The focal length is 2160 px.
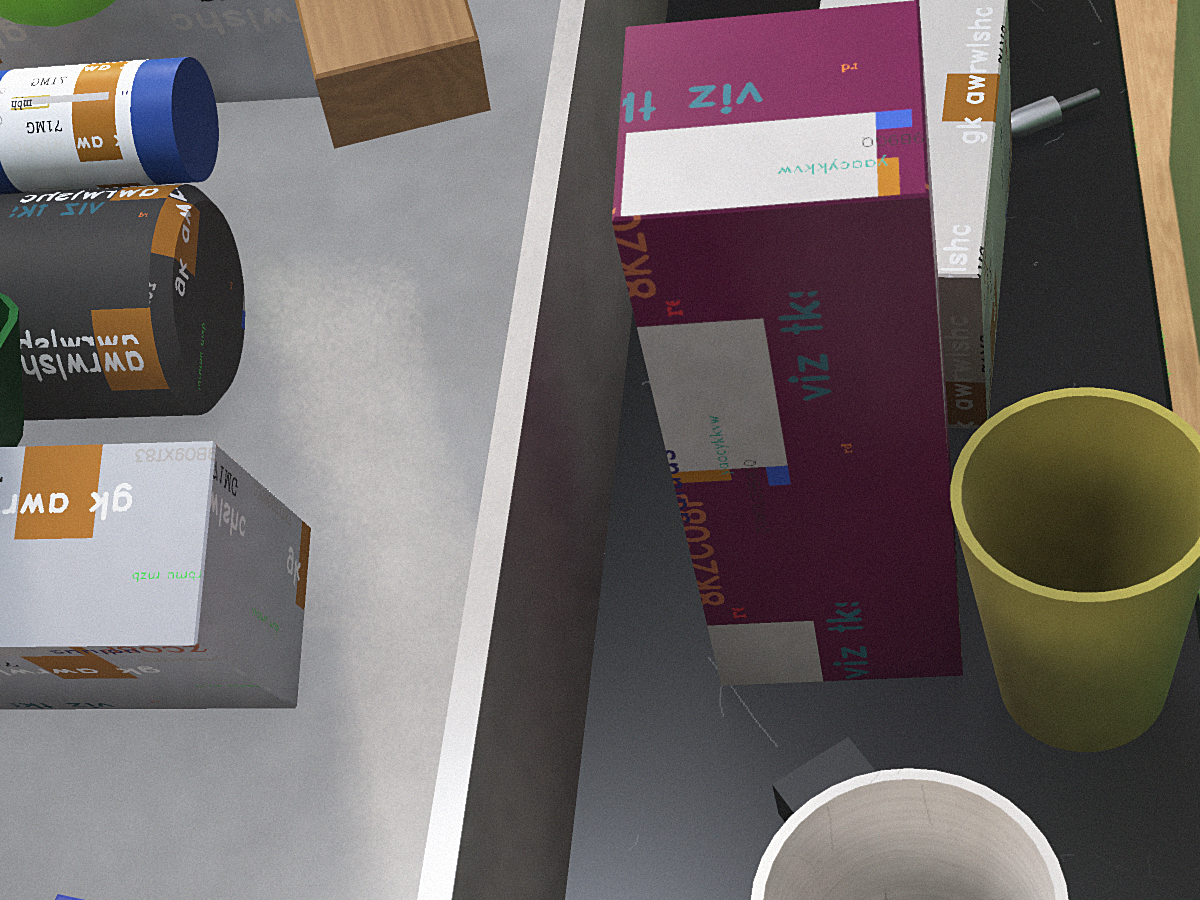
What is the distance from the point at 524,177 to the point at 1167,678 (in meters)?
0.335

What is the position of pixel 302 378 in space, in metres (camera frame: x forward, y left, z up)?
(0.799, 0.110, 0.026)

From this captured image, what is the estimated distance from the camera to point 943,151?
710mm

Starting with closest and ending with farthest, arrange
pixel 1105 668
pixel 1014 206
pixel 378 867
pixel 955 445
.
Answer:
1. pixel 1105 668
2. pixel 378 867
3. pixel 955 445
4. pixel 1014 206

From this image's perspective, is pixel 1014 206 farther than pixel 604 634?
Yes

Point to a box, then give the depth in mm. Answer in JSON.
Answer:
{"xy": [796, 334], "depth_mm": 553}

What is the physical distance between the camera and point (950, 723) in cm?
66.9

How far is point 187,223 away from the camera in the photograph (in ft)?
2.474

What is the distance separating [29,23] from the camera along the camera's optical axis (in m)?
0.816

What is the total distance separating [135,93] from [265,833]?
0.843 feet

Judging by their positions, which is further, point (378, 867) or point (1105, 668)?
point (378, 867)

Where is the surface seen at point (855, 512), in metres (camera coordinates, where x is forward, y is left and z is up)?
(0.612, -0.072, -0.018)

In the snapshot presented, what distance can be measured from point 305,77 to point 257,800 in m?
0.327

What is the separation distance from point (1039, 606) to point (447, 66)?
30.8cm

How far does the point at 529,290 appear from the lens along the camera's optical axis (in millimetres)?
646

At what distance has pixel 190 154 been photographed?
75.5 centimetres

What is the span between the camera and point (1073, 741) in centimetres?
65.0

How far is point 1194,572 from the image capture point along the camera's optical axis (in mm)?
581
